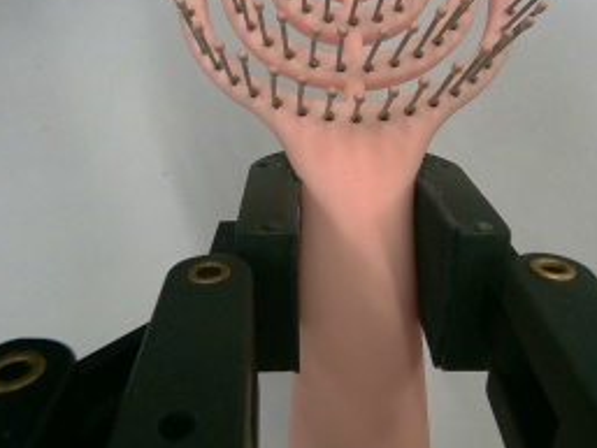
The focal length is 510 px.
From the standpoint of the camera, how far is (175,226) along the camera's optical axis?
172mm

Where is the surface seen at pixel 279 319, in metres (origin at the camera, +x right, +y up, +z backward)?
(-0.003, -0.015, -0.079)

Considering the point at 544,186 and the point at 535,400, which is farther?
the point at 544,186

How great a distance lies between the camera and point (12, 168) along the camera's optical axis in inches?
7.31

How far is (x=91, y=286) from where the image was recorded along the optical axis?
0.17 metres

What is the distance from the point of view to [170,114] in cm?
19.2

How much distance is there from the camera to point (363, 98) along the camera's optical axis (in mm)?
92

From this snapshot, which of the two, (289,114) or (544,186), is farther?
(544,186)

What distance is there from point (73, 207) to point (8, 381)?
128mm

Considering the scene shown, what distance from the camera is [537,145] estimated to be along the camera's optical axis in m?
0.18

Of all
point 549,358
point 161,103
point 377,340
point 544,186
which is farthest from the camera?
point 161,103

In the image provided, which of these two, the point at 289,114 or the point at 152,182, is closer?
the point at 289,114

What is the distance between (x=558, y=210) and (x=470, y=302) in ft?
0.35

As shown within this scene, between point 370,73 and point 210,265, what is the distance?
4.4 centimetres

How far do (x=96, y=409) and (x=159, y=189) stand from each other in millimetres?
120

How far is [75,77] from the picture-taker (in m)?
0.20

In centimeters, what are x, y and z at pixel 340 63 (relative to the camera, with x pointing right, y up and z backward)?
(0.7, 2.9, -8.9)

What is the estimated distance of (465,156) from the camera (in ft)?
0.58

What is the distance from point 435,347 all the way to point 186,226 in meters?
0.11

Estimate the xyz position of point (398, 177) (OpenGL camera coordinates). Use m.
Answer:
(0.019, 0.009, -0.097)

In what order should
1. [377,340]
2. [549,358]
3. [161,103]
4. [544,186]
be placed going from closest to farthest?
[549,358]
[377,340]
[544,186]
[161,103]

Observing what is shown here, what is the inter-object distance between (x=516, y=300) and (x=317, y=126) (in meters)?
0.05

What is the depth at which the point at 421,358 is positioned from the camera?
98 millimetres
